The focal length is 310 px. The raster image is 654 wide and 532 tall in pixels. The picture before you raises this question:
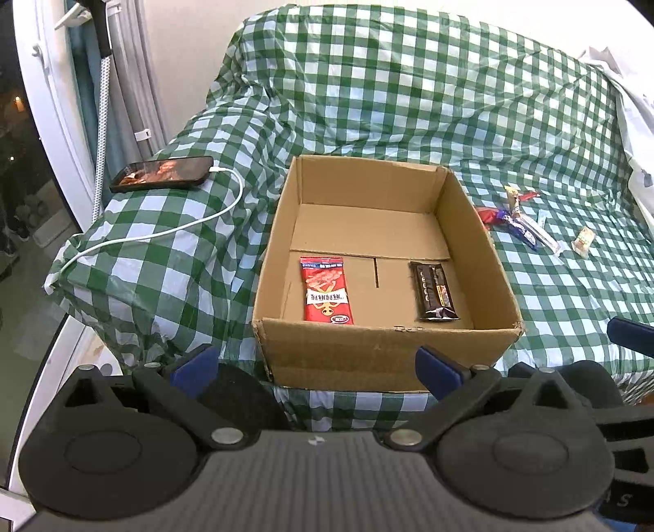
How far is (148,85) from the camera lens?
30.34 inches

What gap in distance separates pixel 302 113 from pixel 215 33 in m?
0.462

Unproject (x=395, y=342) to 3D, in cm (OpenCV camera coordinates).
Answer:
(7.3, 6.5, 27.5)

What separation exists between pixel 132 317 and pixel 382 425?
350mm

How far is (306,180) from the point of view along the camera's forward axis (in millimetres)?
526

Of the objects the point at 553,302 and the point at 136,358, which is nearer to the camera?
the point at 136,358

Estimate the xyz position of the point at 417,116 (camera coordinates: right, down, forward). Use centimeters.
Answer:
(25.9, -40.7, 68.4)

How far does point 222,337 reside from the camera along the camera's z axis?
1.253ft

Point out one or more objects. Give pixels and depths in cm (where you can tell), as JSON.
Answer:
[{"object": "white charging cable", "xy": [171, 231]}, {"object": "phone", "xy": [161, 174], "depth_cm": 38.3}, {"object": "red snack packet", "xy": [325, 289], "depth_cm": 41.2}, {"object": "dark brown bar", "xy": [435, 289], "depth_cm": 40.4}, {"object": "open cardboard box", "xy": [384, 352], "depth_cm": 28.8}]

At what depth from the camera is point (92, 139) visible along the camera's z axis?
0.669 m

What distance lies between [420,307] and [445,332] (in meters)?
0.147

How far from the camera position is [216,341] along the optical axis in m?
0.368

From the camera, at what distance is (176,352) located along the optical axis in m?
0.320

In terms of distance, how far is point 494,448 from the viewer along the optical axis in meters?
0.049

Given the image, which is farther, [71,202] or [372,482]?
[71,202]

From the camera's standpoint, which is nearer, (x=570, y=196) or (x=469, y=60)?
(x=469, y=60)

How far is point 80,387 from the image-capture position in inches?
2.72

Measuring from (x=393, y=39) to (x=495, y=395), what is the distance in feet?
2.664
